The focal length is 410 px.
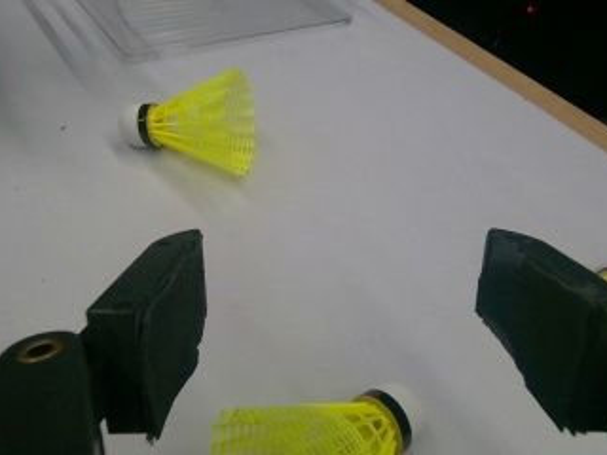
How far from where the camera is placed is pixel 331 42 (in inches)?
16.23

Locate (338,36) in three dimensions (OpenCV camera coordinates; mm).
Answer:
(36, -197, 424)

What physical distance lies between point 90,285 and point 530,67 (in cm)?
196.1

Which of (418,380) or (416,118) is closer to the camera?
(418,380)

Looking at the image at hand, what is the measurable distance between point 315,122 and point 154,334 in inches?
10.74

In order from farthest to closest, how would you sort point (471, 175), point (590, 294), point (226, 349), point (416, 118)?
point (416, 118) > point (471, 175) > point (226, 349) > point (590, 294)

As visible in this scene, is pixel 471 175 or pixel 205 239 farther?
pixel 471 175

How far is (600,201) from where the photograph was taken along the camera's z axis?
12.42 inches

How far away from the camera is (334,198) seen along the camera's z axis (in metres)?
0.268

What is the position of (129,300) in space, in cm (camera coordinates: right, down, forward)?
(-2.8, 1.2, 6.7)

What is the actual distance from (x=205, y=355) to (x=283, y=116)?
19.6cm

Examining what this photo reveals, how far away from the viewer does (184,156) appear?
270 mm

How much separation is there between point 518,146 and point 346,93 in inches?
6.02

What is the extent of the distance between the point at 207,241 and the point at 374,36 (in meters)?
0.325

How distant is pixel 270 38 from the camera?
394 mm

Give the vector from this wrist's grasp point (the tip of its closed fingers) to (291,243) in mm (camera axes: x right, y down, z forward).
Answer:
(-17, 3, 125)

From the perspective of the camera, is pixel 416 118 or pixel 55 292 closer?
pixel 55 292

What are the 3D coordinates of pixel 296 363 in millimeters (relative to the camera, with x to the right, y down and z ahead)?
(-3, 63, 192)

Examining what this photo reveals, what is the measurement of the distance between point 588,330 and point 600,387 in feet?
0.035

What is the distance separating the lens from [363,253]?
24.2 cm

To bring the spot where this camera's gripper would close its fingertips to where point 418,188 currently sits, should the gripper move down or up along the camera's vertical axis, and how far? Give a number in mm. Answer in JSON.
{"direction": "up", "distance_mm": 34}

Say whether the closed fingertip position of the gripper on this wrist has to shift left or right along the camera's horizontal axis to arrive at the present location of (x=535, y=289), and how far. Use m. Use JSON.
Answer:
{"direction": "right", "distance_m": 0.034}

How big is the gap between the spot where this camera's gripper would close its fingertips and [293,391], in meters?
0.098

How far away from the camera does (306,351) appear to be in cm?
19.6

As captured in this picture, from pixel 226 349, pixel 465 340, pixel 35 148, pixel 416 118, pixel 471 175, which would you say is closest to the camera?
pixel 226 349

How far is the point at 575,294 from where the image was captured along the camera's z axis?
68mm

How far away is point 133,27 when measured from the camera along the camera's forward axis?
36.2cm
